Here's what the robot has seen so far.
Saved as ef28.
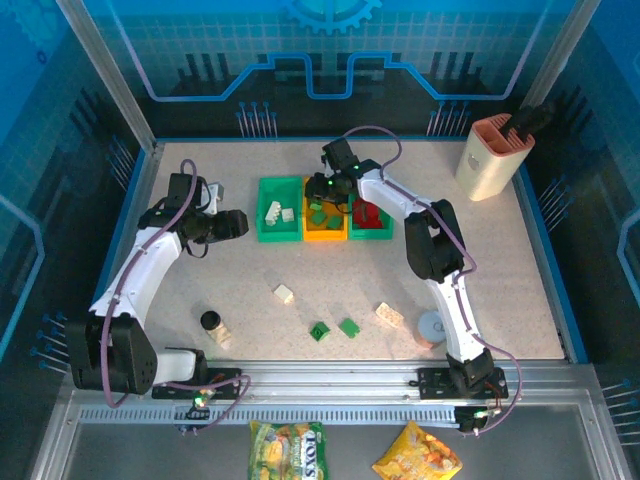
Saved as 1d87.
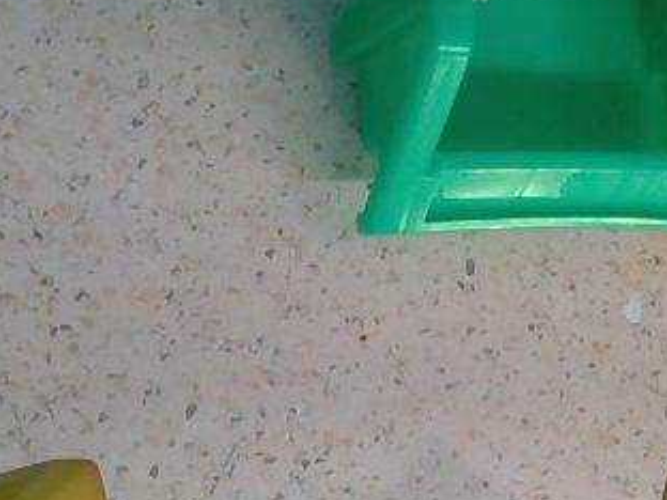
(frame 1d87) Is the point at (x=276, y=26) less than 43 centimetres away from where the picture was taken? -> yep
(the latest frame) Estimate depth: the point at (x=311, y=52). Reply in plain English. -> The point at (x=311, y=52) sits 24.7 centimetres from the camera.
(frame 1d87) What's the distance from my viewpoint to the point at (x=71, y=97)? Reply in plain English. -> The point at (x=71, y=97) is at a depth of 22.7 centimetres.
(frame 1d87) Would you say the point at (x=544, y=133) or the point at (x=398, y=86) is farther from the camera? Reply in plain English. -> Of the point at (x=544, y=133) and the point at (x=398, y=86), the more remote from the camera is the point at (x=544, y=133).
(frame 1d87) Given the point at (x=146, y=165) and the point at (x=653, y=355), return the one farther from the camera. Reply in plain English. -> Of the point at (x=146, y=165) and the point at (x=653, y=355), the camera is farther from the point at (x=653, y=355).
